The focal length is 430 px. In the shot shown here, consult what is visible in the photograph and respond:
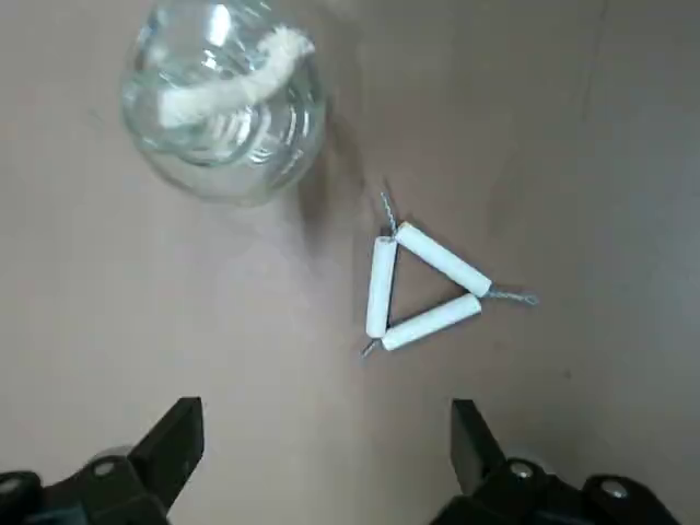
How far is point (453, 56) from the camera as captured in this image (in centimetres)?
18.4

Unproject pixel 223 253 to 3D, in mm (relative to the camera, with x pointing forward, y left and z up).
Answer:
(229, 69, 8)

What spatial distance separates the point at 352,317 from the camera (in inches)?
9.36

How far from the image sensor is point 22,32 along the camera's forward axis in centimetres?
19.6

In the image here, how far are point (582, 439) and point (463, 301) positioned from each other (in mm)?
123

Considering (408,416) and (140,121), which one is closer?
(140,121)

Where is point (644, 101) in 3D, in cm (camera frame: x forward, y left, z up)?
(18.5, -12.9, 7.4)

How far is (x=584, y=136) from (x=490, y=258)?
0.07 meters

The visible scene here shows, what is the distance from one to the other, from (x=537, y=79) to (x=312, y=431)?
0.23 m

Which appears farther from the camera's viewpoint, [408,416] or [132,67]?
[408,416]

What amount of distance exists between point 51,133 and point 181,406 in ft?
0.56

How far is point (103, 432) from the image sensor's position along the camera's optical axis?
28.8 centimetres

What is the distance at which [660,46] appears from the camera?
0.18 meters

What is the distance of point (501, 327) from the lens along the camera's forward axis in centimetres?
23.2

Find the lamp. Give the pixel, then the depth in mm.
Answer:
(224,109), 122 mm

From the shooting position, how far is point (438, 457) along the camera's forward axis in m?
0.27

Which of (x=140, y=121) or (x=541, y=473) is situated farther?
(x=140, y=121)

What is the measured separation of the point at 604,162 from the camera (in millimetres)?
196
